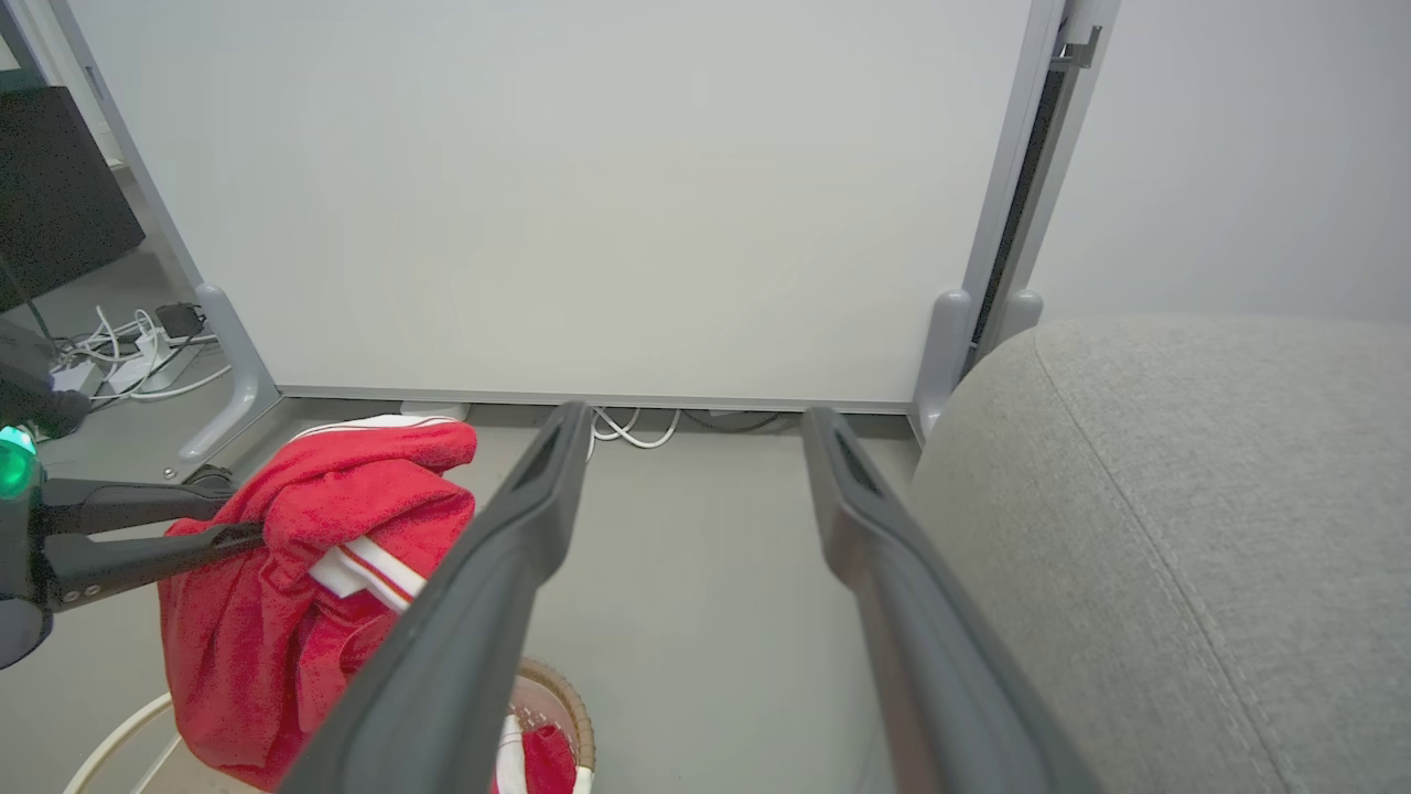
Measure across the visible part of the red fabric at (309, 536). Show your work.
Physical size ≈ 16.3 cm
Edges: (176, 722), (389, 427)
Apparent size = √((389 − 176)² + (722 − 427)²) = 364 px
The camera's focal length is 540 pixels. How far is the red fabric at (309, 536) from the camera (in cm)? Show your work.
Distance = focal length × physical size / apparent size = 540 × 16.3 / 364 = 24.2 cm
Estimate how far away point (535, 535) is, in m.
0.080
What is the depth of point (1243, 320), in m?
0.336
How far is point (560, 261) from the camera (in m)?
0.647
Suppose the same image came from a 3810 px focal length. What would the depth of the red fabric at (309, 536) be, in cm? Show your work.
Distance = focal length × physical size / apparent size = 3810 × 16.3 / 364 = 170.6 cm
